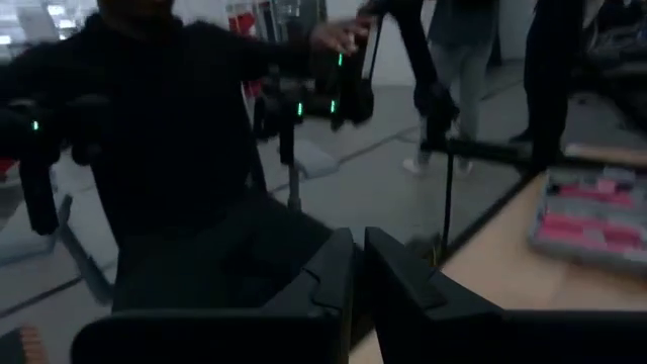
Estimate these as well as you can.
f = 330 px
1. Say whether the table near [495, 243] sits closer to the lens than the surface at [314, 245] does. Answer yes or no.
Yes
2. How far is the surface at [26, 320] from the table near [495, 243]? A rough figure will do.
Looks like 221 cm.
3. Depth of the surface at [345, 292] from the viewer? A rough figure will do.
That's 6 cm.
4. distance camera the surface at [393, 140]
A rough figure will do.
353 cm or so.
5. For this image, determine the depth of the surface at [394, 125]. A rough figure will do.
Looks like 381 cm.
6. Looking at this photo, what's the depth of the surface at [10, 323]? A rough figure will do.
Maybe 166 cm.
